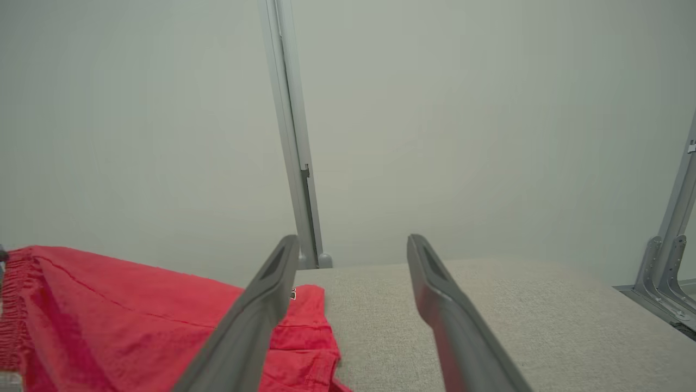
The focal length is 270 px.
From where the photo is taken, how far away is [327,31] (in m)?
0.590

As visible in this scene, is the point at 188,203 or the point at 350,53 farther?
the point at 188,203

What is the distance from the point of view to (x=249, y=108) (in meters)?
0.648

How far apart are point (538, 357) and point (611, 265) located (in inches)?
29.44

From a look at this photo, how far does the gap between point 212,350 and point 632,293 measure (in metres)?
1.138

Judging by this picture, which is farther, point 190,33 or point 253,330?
point 190,33

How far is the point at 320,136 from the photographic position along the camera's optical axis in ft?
2.187

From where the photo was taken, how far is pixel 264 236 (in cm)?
76.1

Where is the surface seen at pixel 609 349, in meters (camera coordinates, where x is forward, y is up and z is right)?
(0.248, -0.127, 0.253)

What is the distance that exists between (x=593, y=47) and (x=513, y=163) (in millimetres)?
292

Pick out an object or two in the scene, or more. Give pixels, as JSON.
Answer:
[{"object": "red cloth", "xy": [109, 315]}]

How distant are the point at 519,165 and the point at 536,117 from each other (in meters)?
0.114

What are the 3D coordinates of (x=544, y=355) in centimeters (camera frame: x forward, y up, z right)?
(24.9, -13.0, 18.6)

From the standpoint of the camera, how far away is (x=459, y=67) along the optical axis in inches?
23.57

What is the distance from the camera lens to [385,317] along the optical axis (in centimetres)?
31.6

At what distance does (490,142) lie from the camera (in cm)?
64.8

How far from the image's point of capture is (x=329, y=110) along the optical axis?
0.645 m

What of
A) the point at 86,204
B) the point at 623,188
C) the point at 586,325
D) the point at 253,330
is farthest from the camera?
the point at 86,204
